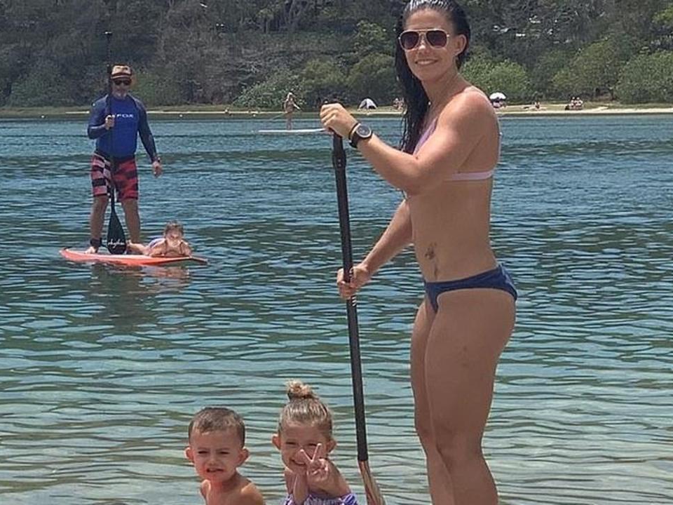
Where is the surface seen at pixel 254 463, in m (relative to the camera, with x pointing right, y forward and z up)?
(-0.45, 8.56, -1.16)

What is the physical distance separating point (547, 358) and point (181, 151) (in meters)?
46.7

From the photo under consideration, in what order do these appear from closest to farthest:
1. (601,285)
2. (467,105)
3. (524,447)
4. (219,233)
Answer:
(467,105) < (524,447) < (601,285) < (219,233)

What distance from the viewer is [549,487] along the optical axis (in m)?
8.00

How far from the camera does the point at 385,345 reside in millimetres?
12238

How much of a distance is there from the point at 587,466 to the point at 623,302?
624cm

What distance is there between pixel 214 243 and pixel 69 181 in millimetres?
17800

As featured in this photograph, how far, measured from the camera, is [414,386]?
6198mm

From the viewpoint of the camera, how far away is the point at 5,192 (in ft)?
109

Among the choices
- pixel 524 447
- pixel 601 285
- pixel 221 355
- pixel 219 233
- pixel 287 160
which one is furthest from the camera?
pixel 287 160

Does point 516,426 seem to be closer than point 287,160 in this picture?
Yes

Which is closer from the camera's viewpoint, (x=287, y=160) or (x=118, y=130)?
(x=118, y=130)

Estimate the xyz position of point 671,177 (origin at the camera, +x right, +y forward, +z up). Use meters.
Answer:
(7.46, 34.72, 1.66)

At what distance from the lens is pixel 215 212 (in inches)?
1059

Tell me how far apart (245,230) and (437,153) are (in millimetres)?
17445

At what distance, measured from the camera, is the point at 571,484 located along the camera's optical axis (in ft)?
26.4

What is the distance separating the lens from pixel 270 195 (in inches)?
1235

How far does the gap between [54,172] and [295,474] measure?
122 ft

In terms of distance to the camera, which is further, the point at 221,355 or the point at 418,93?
the point at 221,355

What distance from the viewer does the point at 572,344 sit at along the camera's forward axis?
477 inches

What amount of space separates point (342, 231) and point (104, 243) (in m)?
14.2

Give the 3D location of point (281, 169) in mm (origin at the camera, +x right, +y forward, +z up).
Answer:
(-1539, 43457, 2323)

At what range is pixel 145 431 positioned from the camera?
9.33 meters
